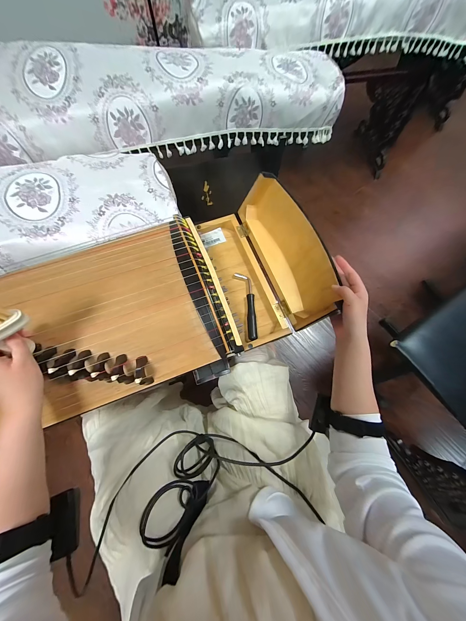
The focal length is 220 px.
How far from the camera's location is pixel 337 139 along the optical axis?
1298mm

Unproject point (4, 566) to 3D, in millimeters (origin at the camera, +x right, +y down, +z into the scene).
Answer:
(-229, 257, 221)

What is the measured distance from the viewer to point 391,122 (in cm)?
109.7

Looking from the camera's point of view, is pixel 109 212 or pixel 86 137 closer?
pixel 109 212

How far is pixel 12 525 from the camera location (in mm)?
244

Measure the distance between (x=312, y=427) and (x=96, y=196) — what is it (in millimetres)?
677

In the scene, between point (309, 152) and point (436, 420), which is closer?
point (436, 420)

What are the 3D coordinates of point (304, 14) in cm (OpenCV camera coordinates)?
(22.3, -92.8, 67.8)

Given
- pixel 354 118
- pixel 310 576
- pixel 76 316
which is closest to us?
pixel 310 576

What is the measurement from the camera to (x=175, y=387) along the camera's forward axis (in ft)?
2.87

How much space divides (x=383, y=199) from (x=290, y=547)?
2126 mm

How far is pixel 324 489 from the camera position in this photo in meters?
0.42

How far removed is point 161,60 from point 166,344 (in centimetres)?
70.5

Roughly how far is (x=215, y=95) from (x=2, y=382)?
0.74 meters

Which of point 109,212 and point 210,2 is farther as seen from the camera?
point 210,2

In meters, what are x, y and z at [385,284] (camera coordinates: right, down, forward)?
(0.949, -0.163, 1.368)

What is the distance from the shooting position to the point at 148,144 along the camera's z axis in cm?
61.7

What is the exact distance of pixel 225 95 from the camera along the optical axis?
56.5 centimetres

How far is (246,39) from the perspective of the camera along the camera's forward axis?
0.70 metres

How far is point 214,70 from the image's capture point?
553mm

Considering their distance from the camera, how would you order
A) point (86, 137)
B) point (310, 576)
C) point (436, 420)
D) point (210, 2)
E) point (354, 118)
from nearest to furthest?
point (310, 576) → point (86, 137) → point (210, 2) → point (436, 420) → point (354, 118)

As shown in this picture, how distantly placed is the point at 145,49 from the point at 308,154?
1.12 meters

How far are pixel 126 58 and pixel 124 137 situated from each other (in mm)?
167
